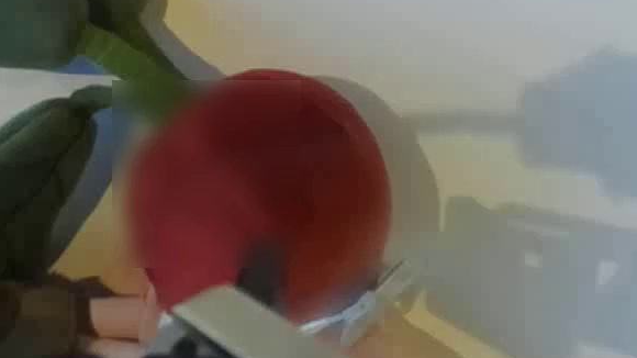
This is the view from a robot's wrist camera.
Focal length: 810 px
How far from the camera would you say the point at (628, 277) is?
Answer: 28.3 centimeters
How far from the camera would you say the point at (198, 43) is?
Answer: 26.7 centimeters
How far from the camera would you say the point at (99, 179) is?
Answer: 28.1 centimeters
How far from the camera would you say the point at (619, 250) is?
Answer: 28.1 centimeters
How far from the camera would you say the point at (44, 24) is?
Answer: 25.0 centimeters
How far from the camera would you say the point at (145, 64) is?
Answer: 26.0 centimeters
